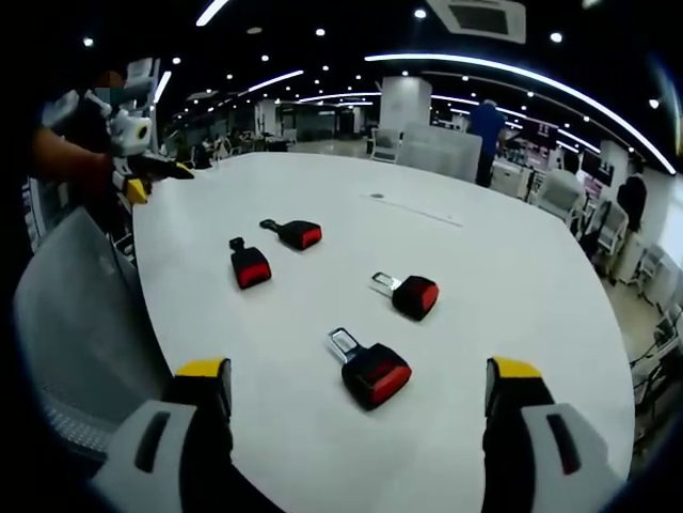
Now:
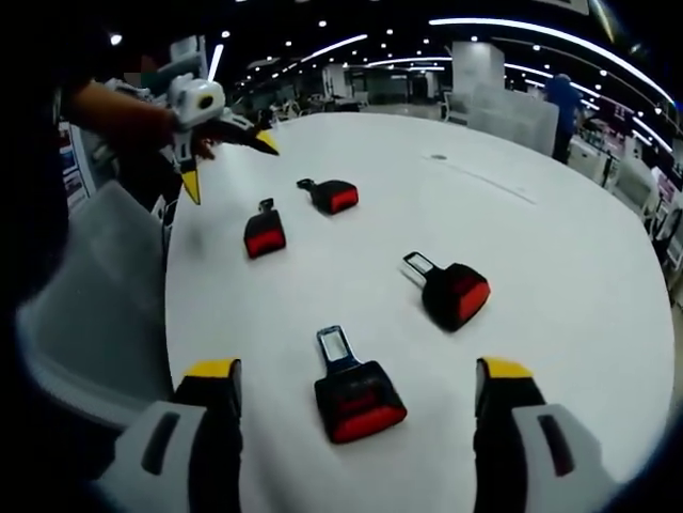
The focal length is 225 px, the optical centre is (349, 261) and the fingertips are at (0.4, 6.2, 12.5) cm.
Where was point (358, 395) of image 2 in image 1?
[378, 364]
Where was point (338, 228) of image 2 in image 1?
[310, 260]
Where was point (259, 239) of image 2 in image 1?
[248, 272]
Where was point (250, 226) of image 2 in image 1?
[235, 261]
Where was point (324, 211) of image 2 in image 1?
[294, 247]
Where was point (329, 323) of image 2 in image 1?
[334, 327]
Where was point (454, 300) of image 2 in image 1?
[417, 300]
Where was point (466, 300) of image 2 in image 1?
[425, 298]
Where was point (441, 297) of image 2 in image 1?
[406, 299]
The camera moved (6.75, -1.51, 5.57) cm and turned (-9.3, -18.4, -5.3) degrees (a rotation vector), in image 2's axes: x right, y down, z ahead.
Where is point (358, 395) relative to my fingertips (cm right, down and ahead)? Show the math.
Same point in image 1: (378, 364)
Lens distortion: noticeable, but triangulation still works here
Corrected for the turn = (378, 364) rotated by (9.3, 18.4, 5.3) degrees = (444, 335)
Shift in x = 444 - 358 = 86 px
Pixels from centre = 444 - 349 = 95 px
Depth = (focal length · move right - pixels from centre · move ahead) / shift = (225 · 6.75 - 95 · 5.57) / 86 = (1518.75 - 529.15) / 86 = 989.6 / 86 = 11.5 cm
Right of the camera ≈ 0.5 cm
Down from the camera ≈ 7.8 cm
Offset = (right, down, depth) - fingertips = (0.5, 7.8, 11.5) - (0.4, 6.2, 12.5) = (0.1, 1.6, -1.0) cm
Would closing now pinch that exact spot? maybe
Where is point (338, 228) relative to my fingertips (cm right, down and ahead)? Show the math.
Same point in image 1: (310, 260)
Lens distortion: small
Corrected for the turn = (310, 260) rotated by (9.3, 18.4, 5.3) degrees = (385, 223)
Shift in x = 385 - 338 = 47 px
Pixels from centre = 385 - 349 = 36 px
Depth = (focal length · move right - pixels from centre · move ahead) / shift = (225 · 6.75 - 36 · 5.57) / 47 = (1518.75 - 200.52) / 47 = 1318.23 / 47 = 28.0 cm
Right of the camera = (x - centre x) · depth / focal length = (338 - 349) · 28.0 / 225 = -1.4 cm
Down from the camera = (y - centre y) · depth / focal length = (228 - 261) · 28.0 / 225 = -4.1 cm
Offset = (right, down, depth) - fingertips = (-1.4, -4.1, 28.0) - (0.4, 6.2, 12.5) = (-1.8, -10.3, 15.5) cm
Would closing now pinch that exact spot? no
